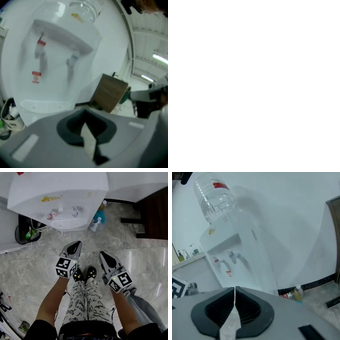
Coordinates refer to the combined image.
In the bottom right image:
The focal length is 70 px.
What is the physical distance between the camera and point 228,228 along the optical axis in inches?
9.16

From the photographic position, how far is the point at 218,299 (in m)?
0.059

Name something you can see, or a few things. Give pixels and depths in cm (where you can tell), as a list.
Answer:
- dispenser (239, 260): 30.8 cm
- clear bottle (212, 197)

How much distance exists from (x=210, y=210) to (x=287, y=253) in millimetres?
618

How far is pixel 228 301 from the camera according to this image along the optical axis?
8.2 centimetres

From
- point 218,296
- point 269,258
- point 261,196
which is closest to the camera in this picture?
point 218,296

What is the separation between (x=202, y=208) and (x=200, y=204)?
0.049 metres

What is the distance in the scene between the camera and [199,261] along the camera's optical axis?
23.39 inches

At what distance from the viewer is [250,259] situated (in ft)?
0.928

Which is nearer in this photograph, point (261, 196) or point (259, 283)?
point (259, 283)

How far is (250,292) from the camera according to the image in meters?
0.086

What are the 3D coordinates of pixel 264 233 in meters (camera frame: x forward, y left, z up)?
(0.527, -0.072, 0.171)

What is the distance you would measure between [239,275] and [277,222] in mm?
448

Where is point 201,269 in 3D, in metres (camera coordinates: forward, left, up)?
(0.595, 0.609, -0.164)

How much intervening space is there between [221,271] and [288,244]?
1.666ft

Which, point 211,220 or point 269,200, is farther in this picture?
point 269,200

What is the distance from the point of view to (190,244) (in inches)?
26.23

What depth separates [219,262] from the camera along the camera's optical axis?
0.993 ft
